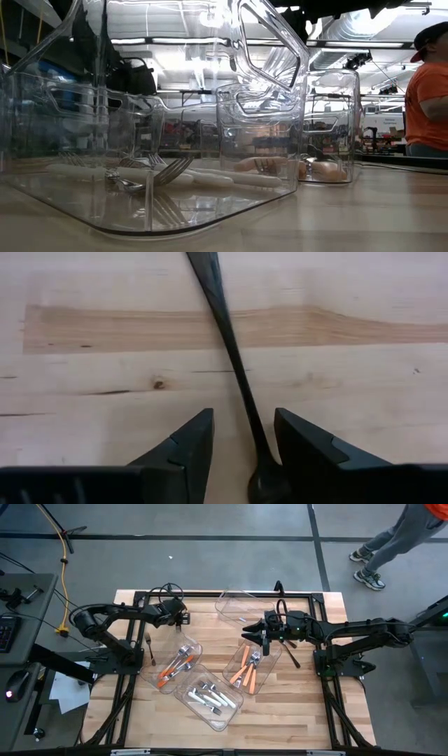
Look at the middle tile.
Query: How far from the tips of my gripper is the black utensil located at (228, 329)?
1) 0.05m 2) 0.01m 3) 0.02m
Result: 1
